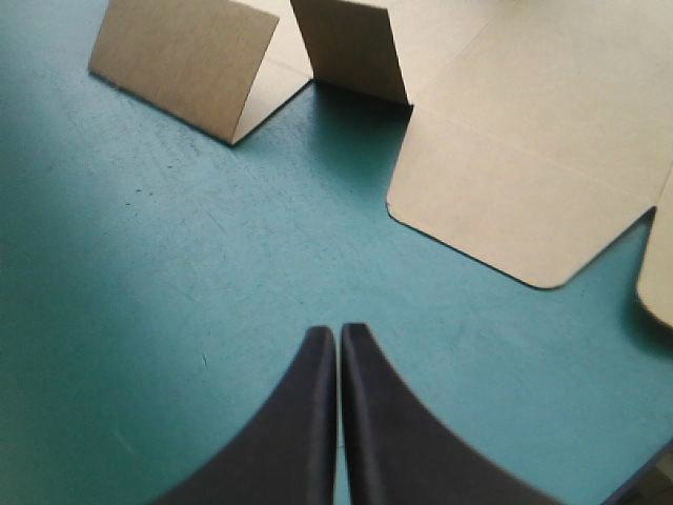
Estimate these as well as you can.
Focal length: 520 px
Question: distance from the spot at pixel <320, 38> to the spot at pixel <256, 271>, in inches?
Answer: 7.3

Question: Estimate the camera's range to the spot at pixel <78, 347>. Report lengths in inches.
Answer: 11.9

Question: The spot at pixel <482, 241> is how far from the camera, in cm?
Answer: 33.3

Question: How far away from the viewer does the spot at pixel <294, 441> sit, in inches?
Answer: 2.9

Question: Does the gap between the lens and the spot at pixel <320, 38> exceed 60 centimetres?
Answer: Nope.

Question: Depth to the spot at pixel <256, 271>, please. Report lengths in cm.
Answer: 32.9

